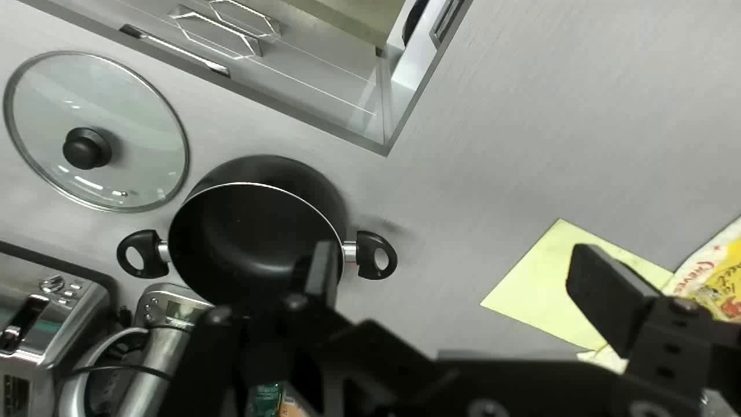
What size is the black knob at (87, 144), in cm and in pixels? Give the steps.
Actual size ≈ 5.4 cm
Opposite edges: (87, 128), (87, 169)
Apparent size = 169 - 128 = 41 px
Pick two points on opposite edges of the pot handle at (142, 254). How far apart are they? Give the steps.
Actual size ≈ 6.5 cm
Opposite edges: (117, 257), (159, 253)
Apparent size = √((159 - 117)² + (257 - 253)²) = 42 px
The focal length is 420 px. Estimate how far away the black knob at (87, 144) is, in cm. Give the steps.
Depth = focal length · actual size / apparent size = 420 · 5.4 / 41 = 55.3 cm
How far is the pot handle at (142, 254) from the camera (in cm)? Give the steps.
Depth = focal length · actual size / apparent size = 420 · 6.5 / 42 = 65.0 cm
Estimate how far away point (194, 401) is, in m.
0.08
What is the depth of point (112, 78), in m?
0.56
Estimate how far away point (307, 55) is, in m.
0.92
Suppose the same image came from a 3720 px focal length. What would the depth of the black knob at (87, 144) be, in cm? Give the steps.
Depth = focal length · actual size / apparent size = 3720 · 5.4 / 41 = 490.0 cm
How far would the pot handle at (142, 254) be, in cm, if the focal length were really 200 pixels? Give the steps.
Depth = focal length · actual size / apparent size = 200 · 6.5 / 42 = 31.0 cm
